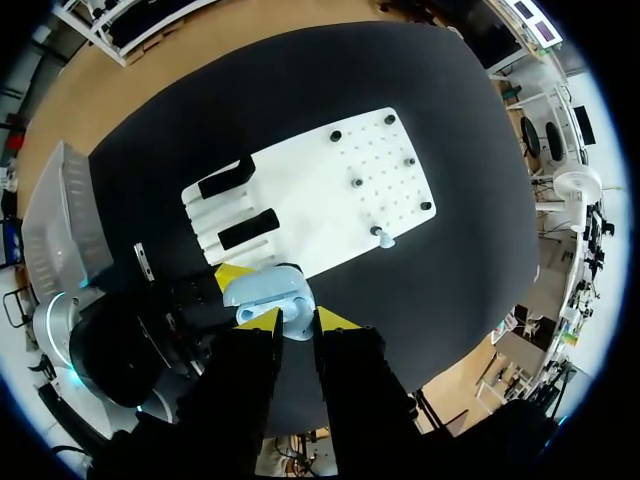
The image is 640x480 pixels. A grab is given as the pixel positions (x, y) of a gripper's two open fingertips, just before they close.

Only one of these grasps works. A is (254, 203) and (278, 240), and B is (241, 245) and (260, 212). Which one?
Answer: A

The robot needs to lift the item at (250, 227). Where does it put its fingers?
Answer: [[243, 211], [259, 246]]

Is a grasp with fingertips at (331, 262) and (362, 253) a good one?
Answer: No

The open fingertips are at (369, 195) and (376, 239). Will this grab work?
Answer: No

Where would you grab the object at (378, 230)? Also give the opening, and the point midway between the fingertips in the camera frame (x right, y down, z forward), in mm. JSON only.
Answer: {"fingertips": [[364, 239], [392, 231]], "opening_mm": 38, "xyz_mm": [84, 2, 240]}

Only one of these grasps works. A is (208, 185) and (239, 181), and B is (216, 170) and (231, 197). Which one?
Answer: B

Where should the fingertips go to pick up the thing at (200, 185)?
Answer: [[223, 163], [237, 197]]

